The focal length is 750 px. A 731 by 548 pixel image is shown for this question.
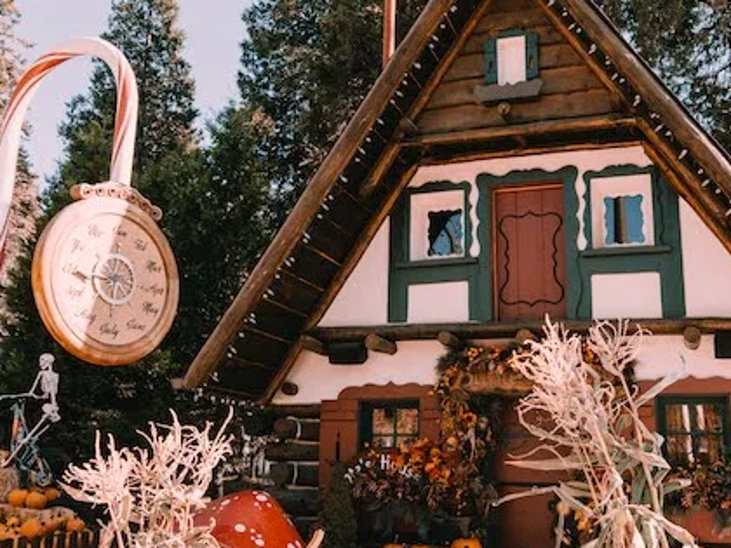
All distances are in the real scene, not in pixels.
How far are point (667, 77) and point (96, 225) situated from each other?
13.2 metres

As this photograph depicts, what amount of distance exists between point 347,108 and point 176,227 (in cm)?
460

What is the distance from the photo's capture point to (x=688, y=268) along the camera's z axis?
8.57 meters

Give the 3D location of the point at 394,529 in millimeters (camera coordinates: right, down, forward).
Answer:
(335, 2870, 8416)

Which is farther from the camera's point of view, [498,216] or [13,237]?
[13,237]

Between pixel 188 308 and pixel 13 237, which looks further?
pixel 13 237

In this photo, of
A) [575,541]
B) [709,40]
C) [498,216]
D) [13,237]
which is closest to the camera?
[575,541]

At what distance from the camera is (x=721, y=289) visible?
839cm

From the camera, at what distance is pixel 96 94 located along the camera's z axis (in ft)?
84.9

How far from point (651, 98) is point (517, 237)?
2.37m

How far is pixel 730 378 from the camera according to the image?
821 centimetres

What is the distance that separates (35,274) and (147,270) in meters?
0.92

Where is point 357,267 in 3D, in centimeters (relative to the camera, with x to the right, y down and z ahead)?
(-9, -10, 1002)

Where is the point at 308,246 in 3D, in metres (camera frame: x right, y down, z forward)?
(-0.69, -0.35, 9.46)

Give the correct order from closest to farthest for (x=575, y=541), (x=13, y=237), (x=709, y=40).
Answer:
1. (x=575, y=541)
2. (x=709, y=40)
3. (x=13, y=237)

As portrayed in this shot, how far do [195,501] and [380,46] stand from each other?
14206 mm

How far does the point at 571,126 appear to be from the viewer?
872cm

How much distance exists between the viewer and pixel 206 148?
1729 cm

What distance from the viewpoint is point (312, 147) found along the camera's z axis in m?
18.7

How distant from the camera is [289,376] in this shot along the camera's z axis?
1017cm

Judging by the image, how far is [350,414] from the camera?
9.66m

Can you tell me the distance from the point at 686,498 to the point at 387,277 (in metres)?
4.40

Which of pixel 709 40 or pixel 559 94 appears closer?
pixel 559 94
